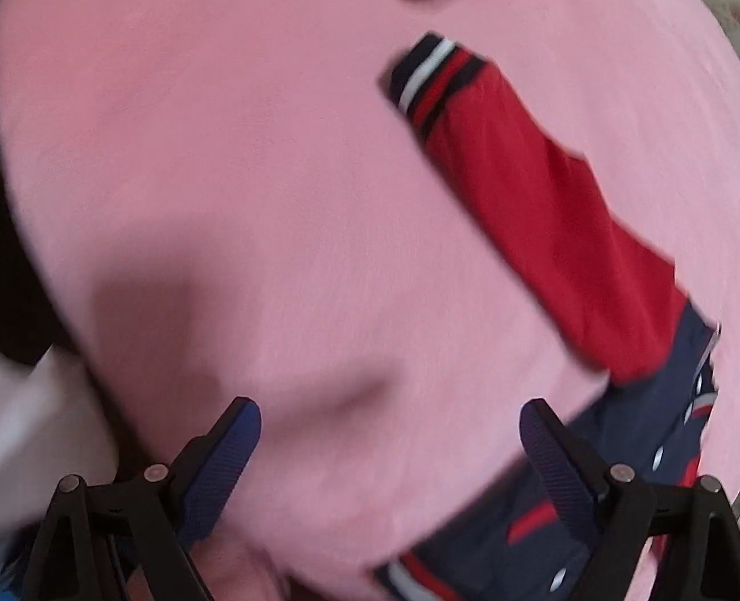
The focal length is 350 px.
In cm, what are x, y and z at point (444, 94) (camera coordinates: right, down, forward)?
(4.4, -12.9, 18.7)

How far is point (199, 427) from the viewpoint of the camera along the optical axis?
0.17 metres

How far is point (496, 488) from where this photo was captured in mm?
215

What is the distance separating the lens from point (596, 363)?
0.766ft

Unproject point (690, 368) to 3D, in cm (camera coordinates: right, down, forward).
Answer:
(38.1, 8.0, 27.9)

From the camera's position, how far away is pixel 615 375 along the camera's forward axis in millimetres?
234

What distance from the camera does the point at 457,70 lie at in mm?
185

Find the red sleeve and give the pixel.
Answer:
(543, 212)

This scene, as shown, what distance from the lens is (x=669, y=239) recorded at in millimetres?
294

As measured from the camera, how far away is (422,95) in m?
0.19

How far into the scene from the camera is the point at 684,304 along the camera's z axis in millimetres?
271
